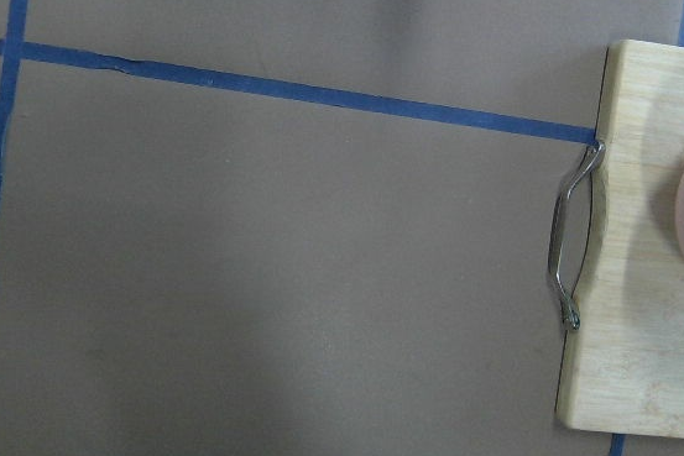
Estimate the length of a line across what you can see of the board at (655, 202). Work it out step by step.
Real span ≈ 23.7 cm
Endpoints: (636, 432), (668, 46)
Apparent span = √((668 - 636)² + (432 - 46)²) = 387 px
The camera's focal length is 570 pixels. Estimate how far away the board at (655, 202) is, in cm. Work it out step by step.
Depth = focal length × real span / apparent span = 570 × 23.7 / 387 = 34.9 cm
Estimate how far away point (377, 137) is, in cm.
34.6
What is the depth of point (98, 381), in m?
0.340
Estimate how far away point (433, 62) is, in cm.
34.6
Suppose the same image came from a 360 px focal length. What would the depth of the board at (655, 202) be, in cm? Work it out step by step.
Depth = focal length × real span / apparent span = 360 × 23.7 / 387 = 22.0 cm
